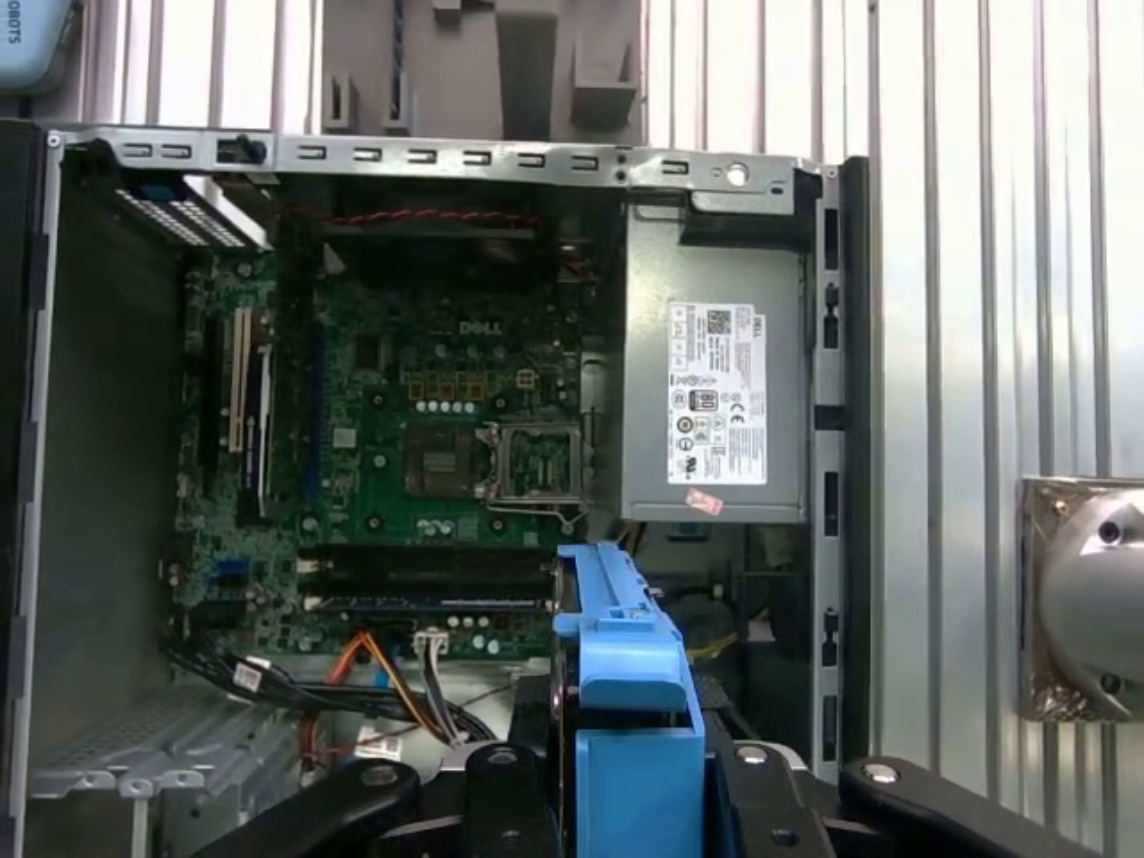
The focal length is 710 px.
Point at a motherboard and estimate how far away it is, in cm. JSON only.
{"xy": [383, 451], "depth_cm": 43.3}
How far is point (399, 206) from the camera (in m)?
0.305
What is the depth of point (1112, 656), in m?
0.416
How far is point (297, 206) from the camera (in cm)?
31.4
